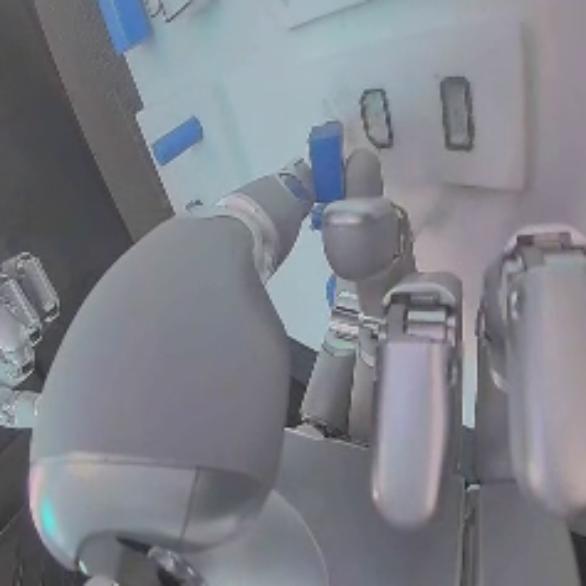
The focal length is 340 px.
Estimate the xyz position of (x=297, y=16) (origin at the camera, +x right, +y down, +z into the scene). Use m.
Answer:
(0.003, -0.101, 0.131)

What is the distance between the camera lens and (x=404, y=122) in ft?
0.424

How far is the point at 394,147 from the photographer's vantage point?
139 millimetres

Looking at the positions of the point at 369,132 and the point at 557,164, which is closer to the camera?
the point at 557,164

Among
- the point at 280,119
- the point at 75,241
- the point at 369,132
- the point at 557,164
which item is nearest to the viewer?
the point at 557,164

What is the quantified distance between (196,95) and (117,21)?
83mm

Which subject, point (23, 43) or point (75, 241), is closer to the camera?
point (23, 43)

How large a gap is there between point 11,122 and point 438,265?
3.978 ft

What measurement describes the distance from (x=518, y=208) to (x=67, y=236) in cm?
128.1

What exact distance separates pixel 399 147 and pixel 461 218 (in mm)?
41

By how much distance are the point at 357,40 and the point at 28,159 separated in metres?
1.177

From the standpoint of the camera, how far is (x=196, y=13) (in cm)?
18.0

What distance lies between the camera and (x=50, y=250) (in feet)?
3.260

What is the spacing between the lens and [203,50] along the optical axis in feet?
0.639

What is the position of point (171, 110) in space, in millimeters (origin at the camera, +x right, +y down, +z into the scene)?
(-102, -122, 251)

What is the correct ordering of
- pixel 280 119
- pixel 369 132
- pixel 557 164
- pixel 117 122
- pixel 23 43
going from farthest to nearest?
pixel 23 43
pixel 117 122
pixel 280 119
pixel 369 132
pixel 557 164

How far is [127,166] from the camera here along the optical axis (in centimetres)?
45.2

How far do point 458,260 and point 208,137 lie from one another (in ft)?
0.597

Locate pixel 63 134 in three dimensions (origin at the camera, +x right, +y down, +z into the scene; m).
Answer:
(-0.768, -0.402, 0.899)

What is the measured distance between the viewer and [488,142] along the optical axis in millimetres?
109

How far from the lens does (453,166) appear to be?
0.125m

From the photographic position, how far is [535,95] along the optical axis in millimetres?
92

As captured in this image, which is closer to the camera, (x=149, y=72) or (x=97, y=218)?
(x=149, y=72)
